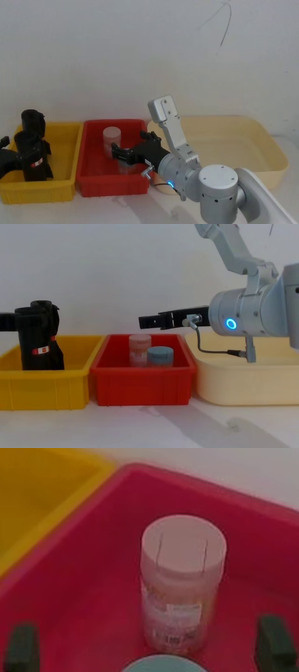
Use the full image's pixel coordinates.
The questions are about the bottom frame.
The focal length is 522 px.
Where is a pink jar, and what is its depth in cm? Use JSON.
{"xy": [180, 579], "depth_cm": 29.0}
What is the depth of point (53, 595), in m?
0.336
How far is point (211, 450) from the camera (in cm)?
36.7
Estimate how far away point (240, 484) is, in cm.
37.0
